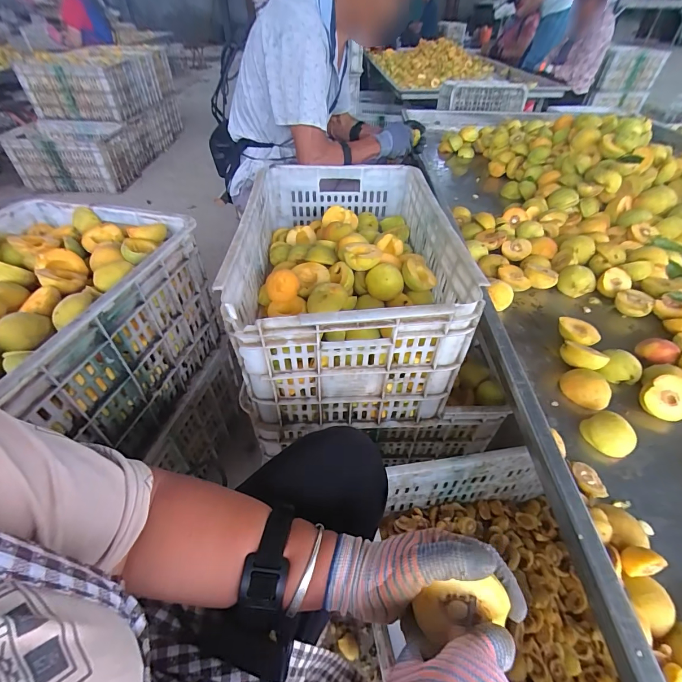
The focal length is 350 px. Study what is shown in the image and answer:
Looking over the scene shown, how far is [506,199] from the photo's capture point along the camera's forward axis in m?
1.071

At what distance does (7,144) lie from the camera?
1.753m

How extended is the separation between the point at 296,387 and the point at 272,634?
31.6 centimetres

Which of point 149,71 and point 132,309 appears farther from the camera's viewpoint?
point 149,71

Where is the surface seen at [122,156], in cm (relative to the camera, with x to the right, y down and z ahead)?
(-126.6, -107.0, 202.1)

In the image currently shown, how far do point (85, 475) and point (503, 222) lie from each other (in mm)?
941

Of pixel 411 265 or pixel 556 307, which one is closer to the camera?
pixel 411 265

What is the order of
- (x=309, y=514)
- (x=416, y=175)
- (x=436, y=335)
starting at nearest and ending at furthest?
1. (x=309, y=514)
2. (x=436, y=335)
3. (x=416, y=175)

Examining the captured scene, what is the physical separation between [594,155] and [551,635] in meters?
1.114

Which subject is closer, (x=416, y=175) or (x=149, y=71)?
(x=416, y=175)

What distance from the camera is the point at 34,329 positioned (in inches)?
17.01

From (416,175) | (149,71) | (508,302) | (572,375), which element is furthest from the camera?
(149,71)

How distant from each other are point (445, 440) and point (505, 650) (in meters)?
0.533

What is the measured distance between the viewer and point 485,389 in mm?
739

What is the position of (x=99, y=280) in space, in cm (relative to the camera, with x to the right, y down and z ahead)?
(-33.5, -8.4, 48.5)

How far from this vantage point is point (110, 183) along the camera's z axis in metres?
1.893

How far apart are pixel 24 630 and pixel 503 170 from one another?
1.479 meters

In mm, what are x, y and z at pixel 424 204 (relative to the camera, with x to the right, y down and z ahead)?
(172, -283, 723)

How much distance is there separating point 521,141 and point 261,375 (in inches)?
52.81

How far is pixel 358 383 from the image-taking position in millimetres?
551

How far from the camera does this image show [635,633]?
0.935 ft

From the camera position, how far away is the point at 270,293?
0.586m

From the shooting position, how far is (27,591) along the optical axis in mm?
162
